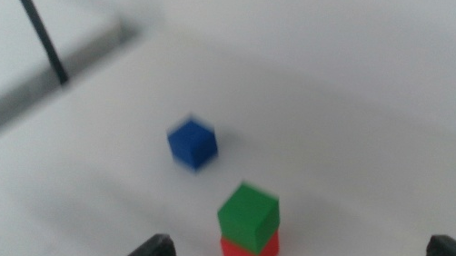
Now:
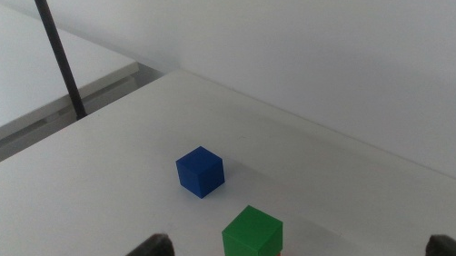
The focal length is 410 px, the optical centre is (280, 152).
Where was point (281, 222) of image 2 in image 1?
[277, 199]
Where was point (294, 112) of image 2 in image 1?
[288, 76]
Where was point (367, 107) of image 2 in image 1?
[364, 69]
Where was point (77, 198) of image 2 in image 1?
[66, 178]
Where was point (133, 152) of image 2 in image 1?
[121, 126]
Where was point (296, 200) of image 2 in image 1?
[293, 170]
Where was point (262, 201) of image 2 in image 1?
[258, 173]
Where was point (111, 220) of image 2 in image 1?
[103, 199]
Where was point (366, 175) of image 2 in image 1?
[365, 141]
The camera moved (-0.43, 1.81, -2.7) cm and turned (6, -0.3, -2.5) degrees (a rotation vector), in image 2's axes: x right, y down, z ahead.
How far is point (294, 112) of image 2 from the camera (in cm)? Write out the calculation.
In image 1: (288, 76)
Lens distortion: small
Corrected for the turn = (288, 76) rotated by (-6, 0.3, 2.5) degrees = (292, 120)
Shift in y = 120 − 112 = 8 px, too small to triangulate
Depth by eye ≈ 80.7 cm
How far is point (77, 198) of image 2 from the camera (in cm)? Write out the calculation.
In image 1: (66, 178)
Lens distortion: small
Corrected for the turn = (66, 178) rotated by (-6, 0.3, 2.5) degrees = (65, 212)
Shift in y = 212 − 198 = 14 px
Pixels from centre = 212 − 152 = 60 px
Depth = (focal length × move down − pixels from centre × move ahead) ÷ shift = (410 × 1.81 − 60 × (-2.7)) ÷ 14 = (742.1 − (-162)) ÷ 14 = 904.1 ÷ 14 = 64.6 cm
